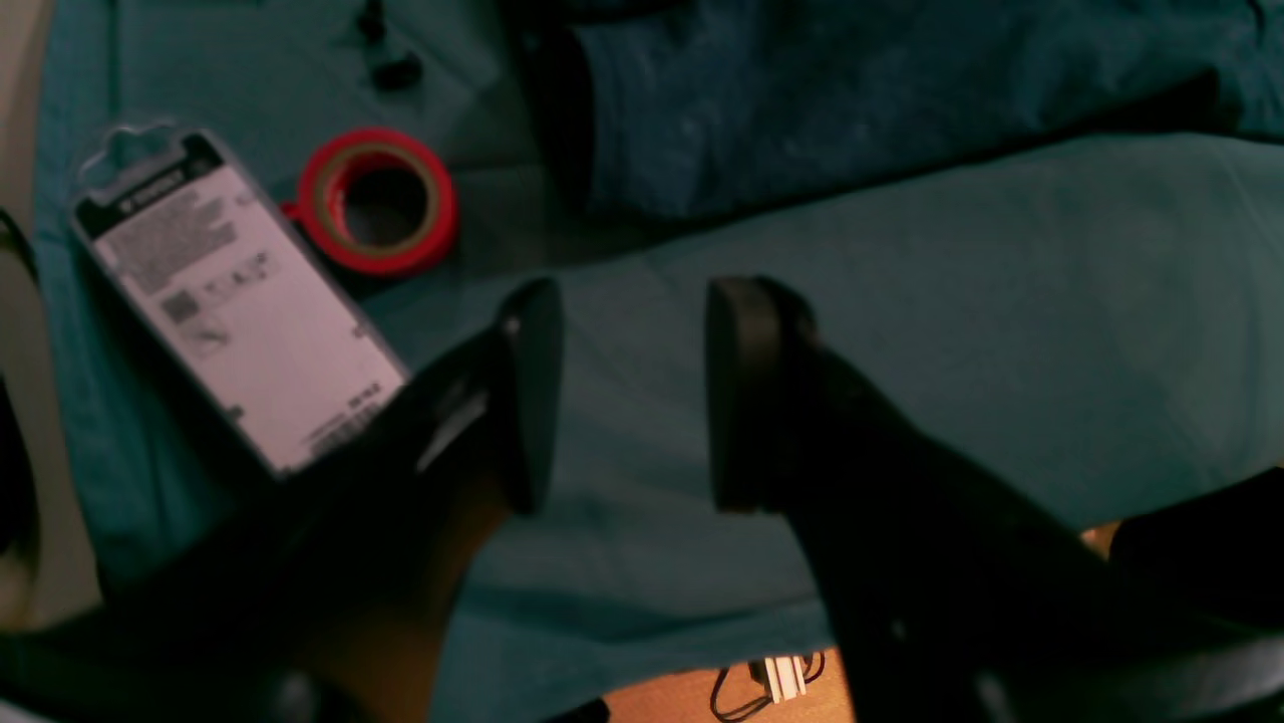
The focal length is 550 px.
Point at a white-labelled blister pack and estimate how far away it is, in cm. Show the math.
Position in the image: (237, 299)
Edges: (164, 345), (297, 236)
Span in the image = √((297 - 164)² + (345 - 236)²) = 172 px
True span ≈ 4.8 cm
Depth = focal length · true span / span in the image = 550 · 4.8 / 172 = 15.3 cm
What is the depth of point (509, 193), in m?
0.195
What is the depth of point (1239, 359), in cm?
23.7
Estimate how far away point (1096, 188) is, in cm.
23.0
